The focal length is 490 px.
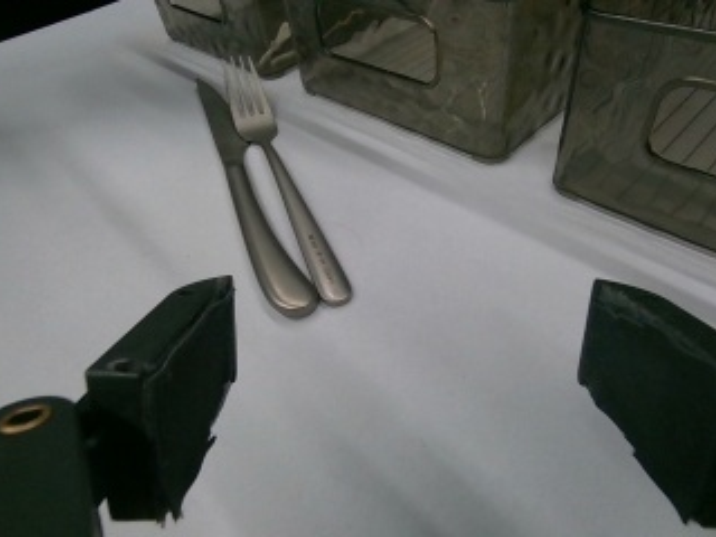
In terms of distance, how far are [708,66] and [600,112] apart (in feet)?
0.12

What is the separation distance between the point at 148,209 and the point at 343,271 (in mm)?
116

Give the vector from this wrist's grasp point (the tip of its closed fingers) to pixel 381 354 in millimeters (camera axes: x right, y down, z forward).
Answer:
(-1, 23, 54)

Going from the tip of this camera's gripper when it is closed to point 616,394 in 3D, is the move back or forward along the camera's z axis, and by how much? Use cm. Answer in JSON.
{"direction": "back", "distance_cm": 2.5}

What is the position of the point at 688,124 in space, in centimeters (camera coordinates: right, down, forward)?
(16.2, -7.1, 23.5)

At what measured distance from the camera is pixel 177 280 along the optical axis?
0.681 ft

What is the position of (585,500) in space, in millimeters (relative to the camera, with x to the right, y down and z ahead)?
(59, 60, 126)

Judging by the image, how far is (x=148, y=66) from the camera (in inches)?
14.85

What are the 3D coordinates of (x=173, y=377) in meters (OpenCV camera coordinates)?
(-0.026, 0.015, 0.068)

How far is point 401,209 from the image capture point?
217mm

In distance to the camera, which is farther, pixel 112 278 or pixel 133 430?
pixel 112 278

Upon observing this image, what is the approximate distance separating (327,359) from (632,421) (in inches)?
4.06

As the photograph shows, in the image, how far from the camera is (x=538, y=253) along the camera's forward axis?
0.19 metres

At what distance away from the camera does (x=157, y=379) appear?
2.52 inches

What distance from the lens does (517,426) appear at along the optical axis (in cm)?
14.2

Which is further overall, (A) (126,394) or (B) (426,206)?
(B) (426,206)

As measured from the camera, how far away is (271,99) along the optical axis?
1.019 feet

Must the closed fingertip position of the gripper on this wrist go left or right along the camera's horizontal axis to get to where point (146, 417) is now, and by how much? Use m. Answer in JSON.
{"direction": "left", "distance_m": 0.037}

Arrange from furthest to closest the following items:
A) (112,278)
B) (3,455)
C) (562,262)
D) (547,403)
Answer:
(112,278) > (562,262) > (547,403) > (3,455)

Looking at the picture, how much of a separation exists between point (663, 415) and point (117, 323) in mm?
189

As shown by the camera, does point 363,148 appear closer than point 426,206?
No

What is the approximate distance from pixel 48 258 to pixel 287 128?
0.14 meters

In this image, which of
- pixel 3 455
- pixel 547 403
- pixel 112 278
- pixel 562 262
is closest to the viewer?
pixel 3 455

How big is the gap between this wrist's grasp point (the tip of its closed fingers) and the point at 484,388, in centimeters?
5.9

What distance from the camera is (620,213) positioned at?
0.20m

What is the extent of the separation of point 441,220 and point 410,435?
0.10 metres

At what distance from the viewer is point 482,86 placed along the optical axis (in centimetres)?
21.1
